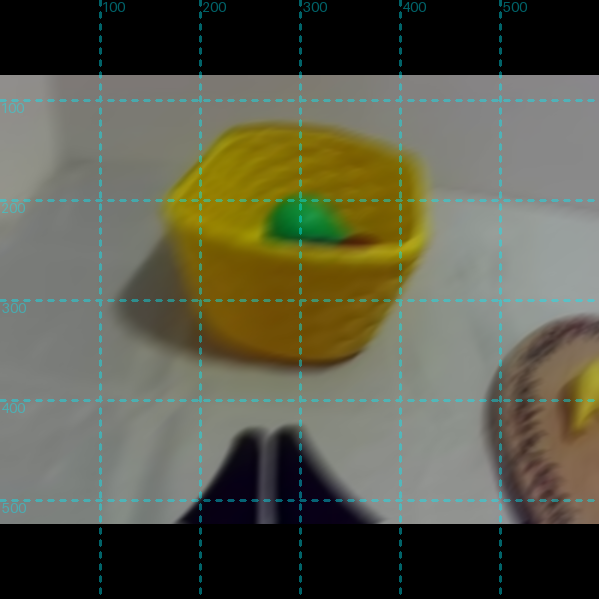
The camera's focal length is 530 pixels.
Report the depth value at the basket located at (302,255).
Around 314 mm
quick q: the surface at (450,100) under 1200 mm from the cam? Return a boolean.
True
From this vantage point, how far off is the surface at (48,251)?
Around 491 mm
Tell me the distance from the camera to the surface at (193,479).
Around 301 mm
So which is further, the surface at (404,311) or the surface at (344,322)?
The surface at (404,311)
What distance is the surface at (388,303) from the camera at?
Around 365 mm
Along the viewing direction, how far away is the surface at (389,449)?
Around 334 mm
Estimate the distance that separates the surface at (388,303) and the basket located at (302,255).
Around 84 mm
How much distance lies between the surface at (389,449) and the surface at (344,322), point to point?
Around 91 mm
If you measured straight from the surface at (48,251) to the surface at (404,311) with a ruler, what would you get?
Around 352 mm
